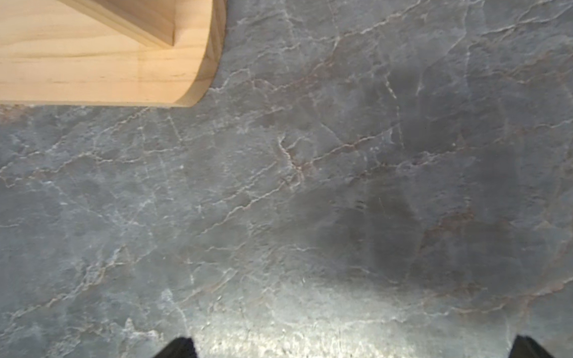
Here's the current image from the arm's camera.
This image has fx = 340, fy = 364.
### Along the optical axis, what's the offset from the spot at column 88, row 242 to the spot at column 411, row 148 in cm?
-6 centimeters.

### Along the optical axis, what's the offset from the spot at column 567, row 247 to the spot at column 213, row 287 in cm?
5 centimeters.

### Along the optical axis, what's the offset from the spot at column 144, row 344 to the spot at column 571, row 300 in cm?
-7 centimeters.

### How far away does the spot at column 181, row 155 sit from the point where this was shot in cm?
17 centimeters.

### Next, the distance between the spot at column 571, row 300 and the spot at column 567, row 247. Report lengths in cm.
2 centimeters.

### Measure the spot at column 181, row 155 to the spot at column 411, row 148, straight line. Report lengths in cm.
11 centimeters.

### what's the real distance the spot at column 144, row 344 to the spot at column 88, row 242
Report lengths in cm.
5 centimeters.

